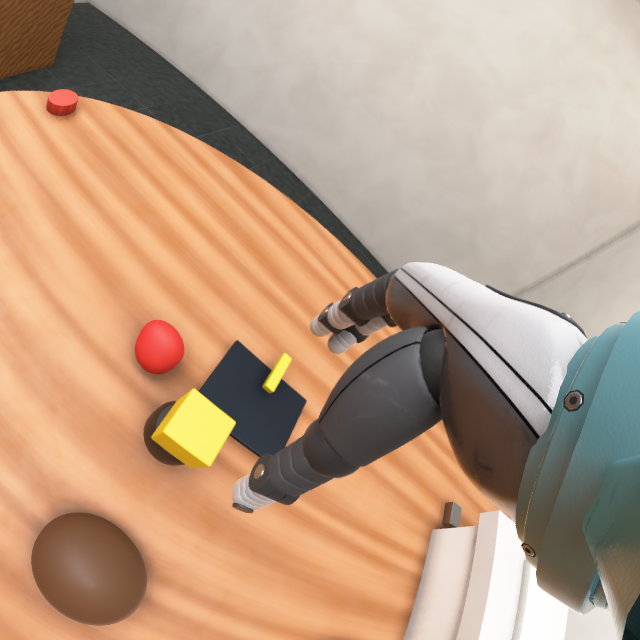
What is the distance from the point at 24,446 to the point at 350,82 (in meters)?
2.277

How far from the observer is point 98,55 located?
1403 mm

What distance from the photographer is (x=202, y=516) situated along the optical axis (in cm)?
29.2

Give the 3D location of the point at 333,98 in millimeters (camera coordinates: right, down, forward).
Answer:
(89, -1453, 1818)

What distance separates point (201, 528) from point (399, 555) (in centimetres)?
33.9

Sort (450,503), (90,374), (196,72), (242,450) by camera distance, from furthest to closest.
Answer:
(196,72) > (450,503) > (242,450) > (90,374)

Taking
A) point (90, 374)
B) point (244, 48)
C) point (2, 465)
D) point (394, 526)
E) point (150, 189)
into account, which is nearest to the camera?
point (2, 465)

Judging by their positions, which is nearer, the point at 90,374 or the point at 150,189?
the point at 90,374

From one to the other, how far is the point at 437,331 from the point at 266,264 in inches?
18.18

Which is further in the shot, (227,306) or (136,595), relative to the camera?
(227,306)

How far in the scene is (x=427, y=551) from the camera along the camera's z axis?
47.5cm

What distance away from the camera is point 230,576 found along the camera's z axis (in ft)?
0.899

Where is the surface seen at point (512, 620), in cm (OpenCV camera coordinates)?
(34.0, 53.0, 33.2)

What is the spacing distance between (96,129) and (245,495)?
57.7 centimetres

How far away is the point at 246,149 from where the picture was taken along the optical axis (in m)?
2.008

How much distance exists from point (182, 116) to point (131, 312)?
2020 millimetres

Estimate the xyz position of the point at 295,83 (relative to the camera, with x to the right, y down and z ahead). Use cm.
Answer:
(-16.5, -159.4, 181.5)

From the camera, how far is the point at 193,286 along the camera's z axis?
413 millimetres

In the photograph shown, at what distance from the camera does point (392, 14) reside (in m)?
1.334

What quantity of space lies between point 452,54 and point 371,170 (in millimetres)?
978

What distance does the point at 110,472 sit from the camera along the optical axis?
252mm

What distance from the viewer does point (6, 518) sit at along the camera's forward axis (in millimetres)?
158

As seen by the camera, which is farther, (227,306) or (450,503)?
(450,503)
